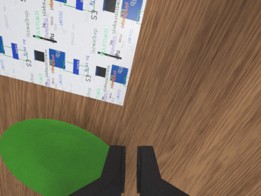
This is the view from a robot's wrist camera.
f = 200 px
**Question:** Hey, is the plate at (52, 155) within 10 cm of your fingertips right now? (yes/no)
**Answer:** no

